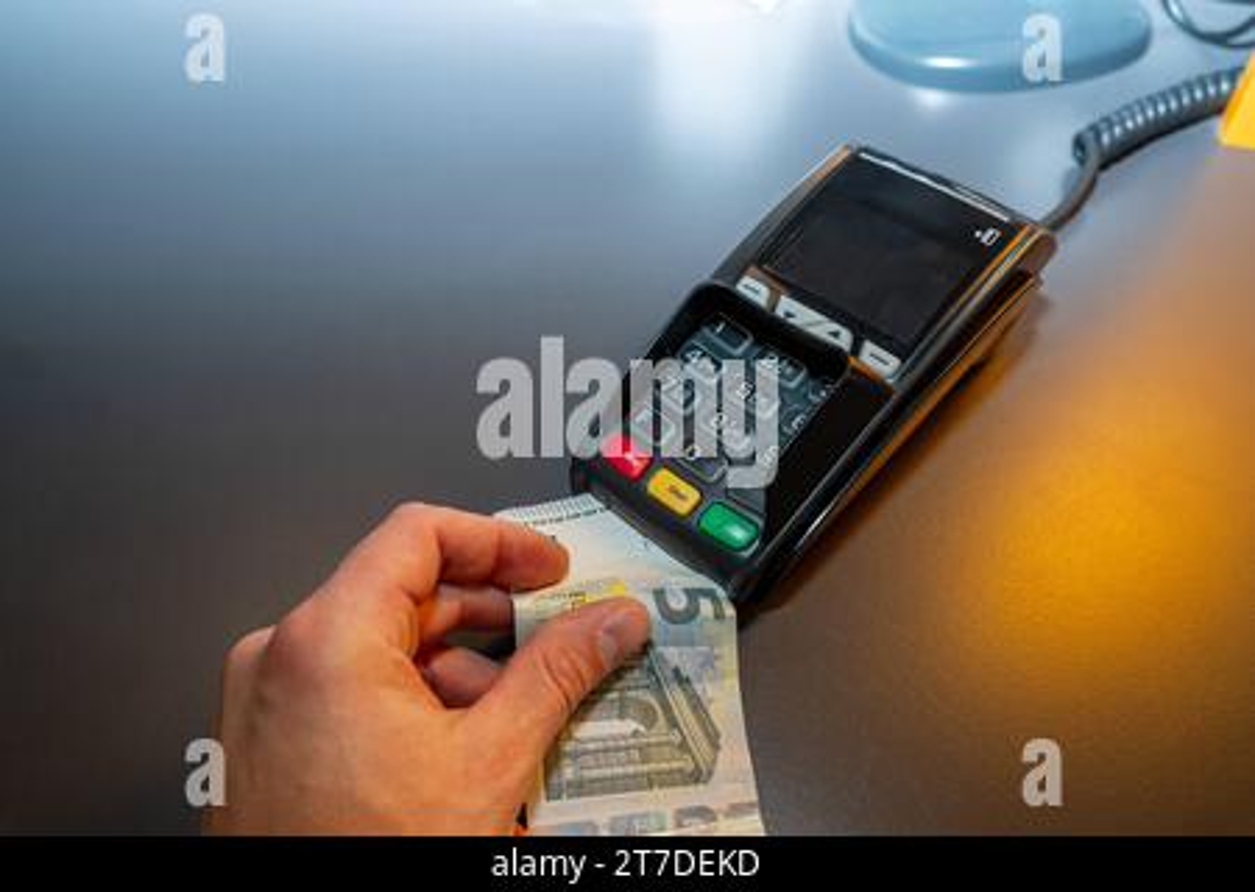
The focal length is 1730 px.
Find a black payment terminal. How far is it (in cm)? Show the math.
Pixel: (807, 360)
Edge pixels: (640, 528), (974, 193)
Apparent size = sqrt((974 - 640)**2 + (528 - 193)**2) = 473 px
Real size ~ 15.5 cm
Depth = focal length * real size / apparent size = 1730 * 15.5 / 473 = 56.7 cm
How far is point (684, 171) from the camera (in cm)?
67.9
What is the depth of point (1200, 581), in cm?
55.0
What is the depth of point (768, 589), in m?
0.544
